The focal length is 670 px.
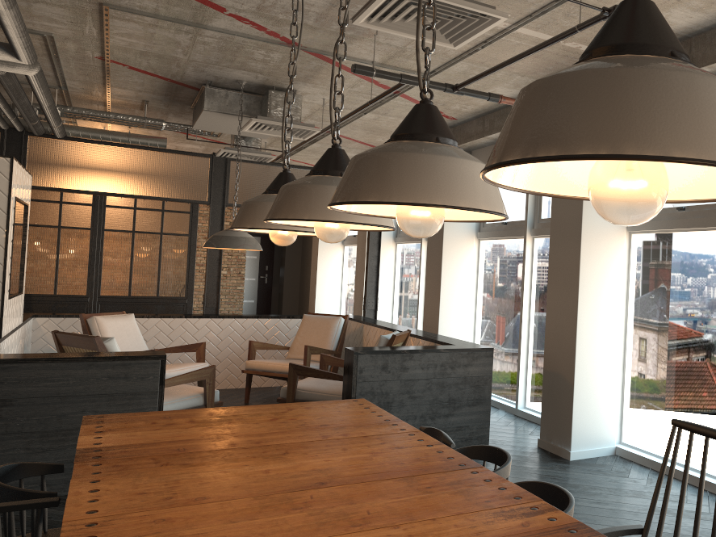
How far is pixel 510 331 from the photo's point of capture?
280 inches

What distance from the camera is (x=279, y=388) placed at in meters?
8.36

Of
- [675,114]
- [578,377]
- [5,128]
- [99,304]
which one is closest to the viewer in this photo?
[675,114]

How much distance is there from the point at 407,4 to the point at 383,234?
7.21 metres

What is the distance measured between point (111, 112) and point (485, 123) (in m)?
3.90

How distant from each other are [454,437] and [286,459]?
3242 millimetres

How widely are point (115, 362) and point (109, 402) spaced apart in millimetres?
247

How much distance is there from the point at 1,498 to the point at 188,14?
3557 mm

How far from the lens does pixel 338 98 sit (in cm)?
695

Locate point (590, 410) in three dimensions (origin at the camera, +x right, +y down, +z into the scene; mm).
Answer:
(1810, 1145, 5104)

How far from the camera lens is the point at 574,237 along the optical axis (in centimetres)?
514

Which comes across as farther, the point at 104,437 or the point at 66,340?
the point at 66,340

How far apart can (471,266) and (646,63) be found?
23.9ft

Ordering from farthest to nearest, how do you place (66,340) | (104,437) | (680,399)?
1. (66,340)
2. (680,399)
3. (104,437)

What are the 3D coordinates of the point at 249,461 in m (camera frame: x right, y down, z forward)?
(-0.33, 0.63, 2.40)

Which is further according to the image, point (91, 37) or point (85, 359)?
point (91, 37)

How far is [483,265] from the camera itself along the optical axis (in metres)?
7.82

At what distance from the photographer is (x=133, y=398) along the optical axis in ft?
15.7

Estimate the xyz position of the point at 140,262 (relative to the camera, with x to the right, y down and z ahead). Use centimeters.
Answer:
(-267, -9, 985)

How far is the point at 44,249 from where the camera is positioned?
377 inches

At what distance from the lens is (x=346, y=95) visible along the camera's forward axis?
6816 mm

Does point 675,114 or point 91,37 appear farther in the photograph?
point 91,37

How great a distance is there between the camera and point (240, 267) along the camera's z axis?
547 inches
